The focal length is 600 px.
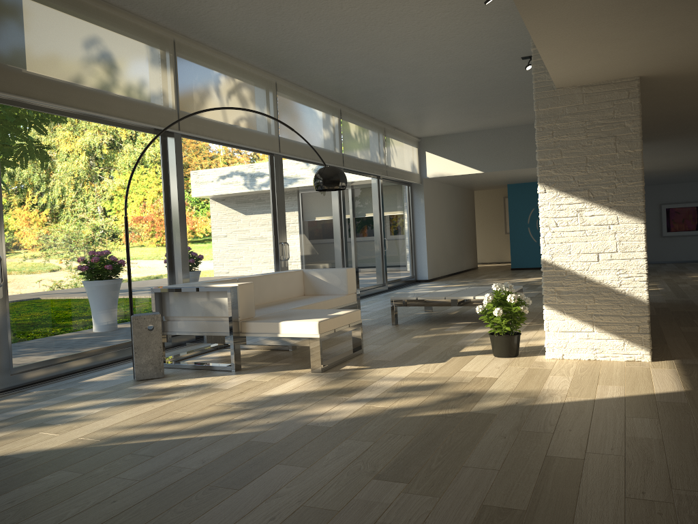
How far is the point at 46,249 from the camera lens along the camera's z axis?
4653mm

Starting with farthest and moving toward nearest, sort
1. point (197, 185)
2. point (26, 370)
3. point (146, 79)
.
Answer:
1. point (197, 185)
2. point (146, 79)
3. point (26, 370)

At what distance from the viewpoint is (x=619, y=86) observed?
416cm

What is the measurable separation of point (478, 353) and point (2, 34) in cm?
419

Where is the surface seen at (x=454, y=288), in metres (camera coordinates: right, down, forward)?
(1.27, 0.42, 7.26)

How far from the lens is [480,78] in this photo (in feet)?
26.9

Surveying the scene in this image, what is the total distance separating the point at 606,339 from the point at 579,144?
1.39m

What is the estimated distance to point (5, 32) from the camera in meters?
4.24

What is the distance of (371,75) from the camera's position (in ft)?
25.4

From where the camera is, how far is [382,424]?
307 cm

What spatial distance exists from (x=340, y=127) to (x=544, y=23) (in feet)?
21.0

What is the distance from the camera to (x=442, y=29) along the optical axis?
20.3 feet

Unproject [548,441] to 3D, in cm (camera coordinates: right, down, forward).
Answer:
(89, 83, 269)

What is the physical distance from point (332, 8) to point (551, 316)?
331 centimetres

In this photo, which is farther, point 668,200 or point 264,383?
point 668,200

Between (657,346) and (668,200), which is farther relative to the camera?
(668,200)

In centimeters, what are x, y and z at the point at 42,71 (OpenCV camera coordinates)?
(-228, -136, 450)

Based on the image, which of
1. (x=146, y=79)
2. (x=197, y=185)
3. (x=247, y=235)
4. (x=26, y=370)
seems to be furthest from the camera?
(x=247, y=235)

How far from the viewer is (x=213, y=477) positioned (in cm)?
247

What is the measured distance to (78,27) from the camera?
4.82 metres

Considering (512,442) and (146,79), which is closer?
(512,442)

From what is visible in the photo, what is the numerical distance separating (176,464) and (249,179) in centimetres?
478

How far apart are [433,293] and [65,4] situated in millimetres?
4513
